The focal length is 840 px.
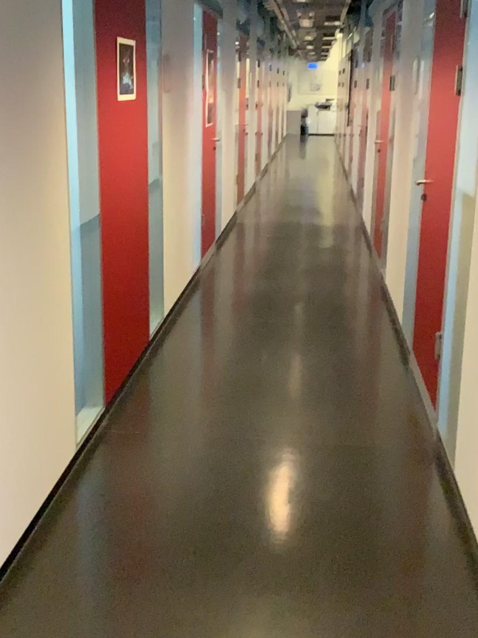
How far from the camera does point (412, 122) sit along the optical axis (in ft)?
14.7

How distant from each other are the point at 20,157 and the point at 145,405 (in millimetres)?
1867

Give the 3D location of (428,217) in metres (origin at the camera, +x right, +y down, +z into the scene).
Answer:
(0.98, -0.53, 4.33)

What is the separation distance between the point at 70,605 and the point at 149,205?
8.36ft

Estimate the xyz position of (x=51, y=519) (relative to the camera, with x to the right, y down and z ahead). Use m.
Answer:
(-0.68, 0.72, 3.05)

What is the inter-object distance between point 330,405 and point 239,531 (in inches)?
51.1

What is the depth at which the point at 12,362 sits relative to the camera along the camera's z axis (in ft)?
8.62

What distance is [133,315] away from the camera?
4.48 m

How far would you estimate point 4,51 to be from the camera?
7.90ft

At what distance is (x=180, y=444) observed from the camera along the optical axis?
3.73 meters

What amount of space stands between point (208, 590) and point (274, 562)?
10.7 inches

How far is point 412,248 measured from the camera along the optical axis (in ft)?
14.9

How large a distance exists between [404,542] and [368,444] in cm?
82

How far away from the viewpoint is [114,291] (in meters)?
4.13

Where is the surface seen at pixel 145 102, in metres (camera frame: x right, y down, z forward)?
(-0.49, -1.14, 4.36)

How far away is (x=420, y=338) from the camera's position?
4446mm

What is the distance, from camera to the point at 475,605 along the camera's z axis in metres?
2.59
